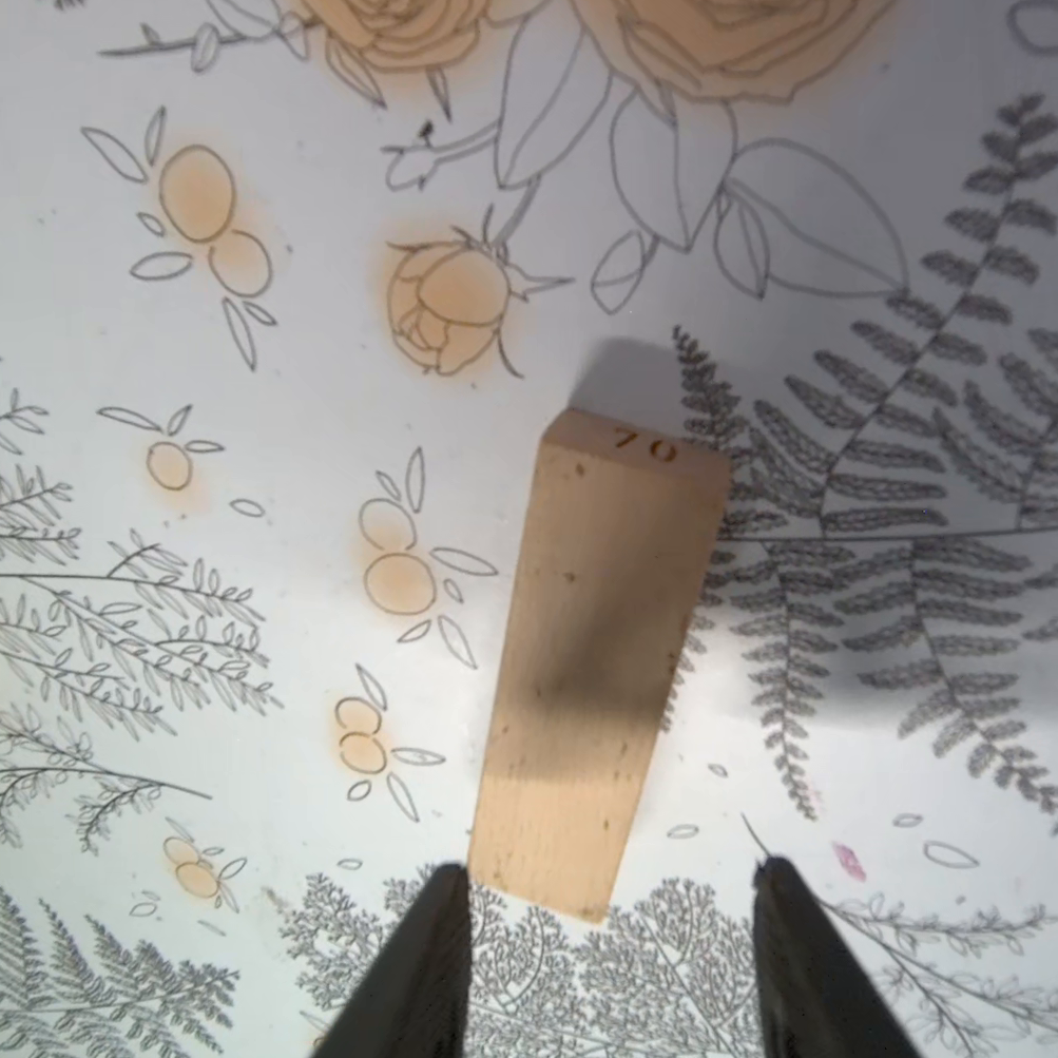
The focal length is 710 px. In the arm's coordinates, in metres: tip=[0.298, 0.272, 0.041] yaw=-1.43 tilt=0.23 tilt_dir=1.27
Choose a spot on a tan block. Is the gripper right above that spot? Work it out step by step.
Tan block: pixel (600, 659)
Where the gripper would land: (629, 812)
Gap right in the picture: about -0.006 m
Gap up in the picture: about 0.025 m
Picture right, in the arm's axes = (cos(yaw), sin(yaw)) = (cos(-1.43), sin(-1.43)) = (0.140, -0.990)
Picture up, in the arm's axes = (-sin(yaw), cos(yaw)) = (0.990, 0.140)
Move = gap right * picture right + gap up * picture up = -0.006 * (0.140, -0.990) + 0.025 * (0.990, 0.140) = (0.024, 0.009) m
Goal = tip + move = (0.298, 0.272) + (0.024, 0.009) = (0.322, 0.281) m
Distance to move = sqrt(0.024^2 + 0.009^2) = 0.026 m
Lined up (within 0.02 m)? 0.026 >= 0.02, so no
